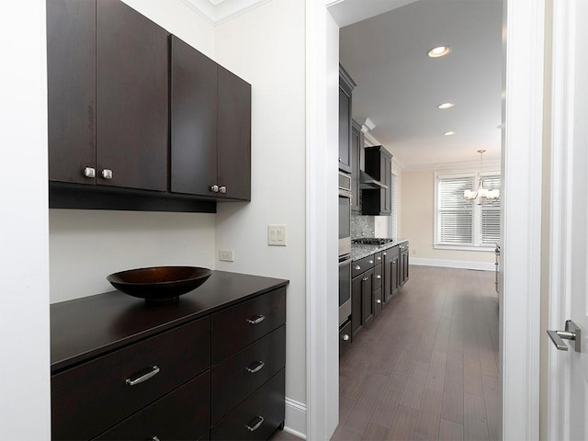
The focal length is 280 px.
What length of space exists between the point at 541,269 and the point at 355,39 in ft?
7.24

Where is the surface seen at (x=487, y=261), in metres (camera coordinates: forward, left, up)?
(6.96, -4.80, -1.01)

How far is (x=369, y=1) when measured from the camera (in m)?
1.46

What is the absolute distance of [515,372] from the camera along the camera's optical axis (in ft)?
3.59

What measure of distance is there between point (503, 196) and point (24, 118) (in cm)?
150

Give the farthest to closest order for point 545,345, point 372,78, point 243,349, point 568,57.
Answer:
1. point 372,78
2. point 243,349
3. point 545,345
4. point 568,57

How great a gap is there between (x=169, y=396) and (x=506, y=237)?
1.42m

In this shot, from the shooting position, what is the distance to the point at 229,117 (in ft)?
5.38

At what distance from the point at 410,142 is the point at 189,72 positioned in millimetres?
5100

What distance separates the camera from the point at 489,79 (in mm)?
3035

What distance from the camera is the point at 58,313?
1.11m

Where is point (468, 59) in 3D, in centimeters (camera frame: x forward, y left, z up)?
(266, -165, 153)

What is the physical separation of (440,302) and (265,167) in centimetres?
384

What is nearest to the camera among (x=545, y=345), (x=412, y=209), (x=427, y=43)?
(x=545, y=345)

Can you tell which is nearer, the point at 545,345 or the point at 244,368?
the point at 545,345

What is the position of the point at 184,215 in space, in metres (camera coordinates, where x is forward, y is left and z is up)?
(1.81, 0.71, 0.03)

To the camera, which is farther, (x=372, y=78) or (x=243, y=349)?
(x=372, y=78)

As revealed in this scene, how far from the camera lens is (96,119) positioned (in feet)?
3.45

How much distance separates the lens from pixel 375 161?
4652 millimetres

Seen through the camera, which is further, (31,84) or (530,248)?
(530,248)

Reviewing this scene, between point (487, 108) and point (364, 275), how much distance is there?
2.97m

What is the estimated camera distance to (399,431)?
1702mm

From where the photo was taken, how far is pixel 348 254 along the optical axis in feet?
8.73
